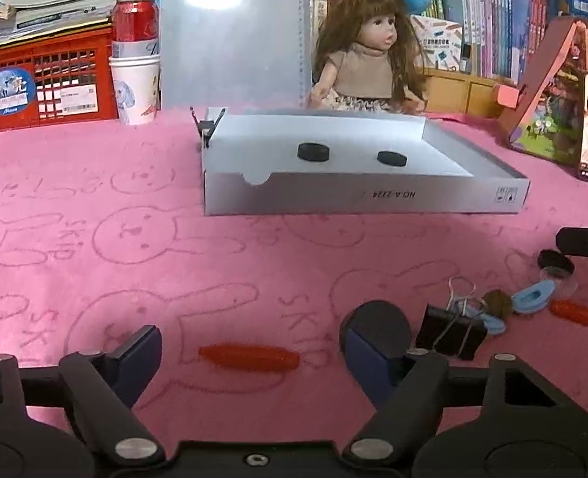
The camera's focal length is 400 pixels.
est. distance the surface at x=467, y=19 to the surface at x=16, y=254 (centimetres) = 80
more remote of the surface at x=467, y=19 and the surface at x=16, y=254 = surface at x=467, y=19
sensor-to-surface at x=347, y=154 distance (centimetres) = 44
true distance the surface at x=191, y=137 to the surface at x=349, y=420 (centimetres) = 40
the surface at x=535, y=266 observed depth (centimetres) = 27
